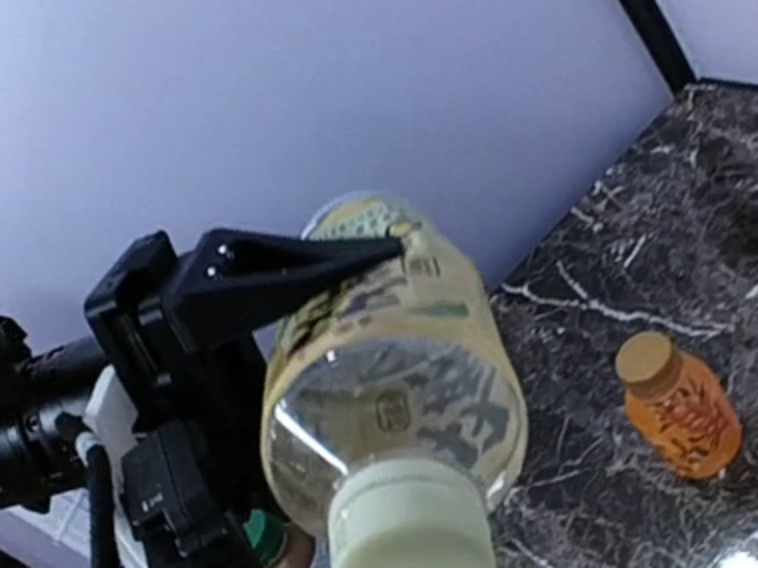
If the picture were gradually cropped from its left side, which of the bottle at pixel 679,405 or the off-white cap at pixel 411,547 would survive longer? the bottle
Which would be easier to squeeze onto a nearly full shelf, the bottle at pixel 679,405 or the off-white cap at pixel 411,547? the off-white cap
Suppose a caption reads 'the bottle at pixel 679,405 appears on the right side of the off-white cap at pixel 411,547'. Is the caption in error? no
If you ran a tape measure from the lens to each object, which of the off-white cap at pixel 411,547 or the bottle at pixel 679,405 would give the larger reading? the bottle
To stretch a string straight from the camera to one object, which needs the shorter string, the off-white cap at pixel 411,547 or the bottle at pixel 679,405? the off-white cap
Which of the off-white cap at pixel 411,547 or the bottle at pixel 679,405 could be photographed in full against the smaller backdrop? the off-white cap
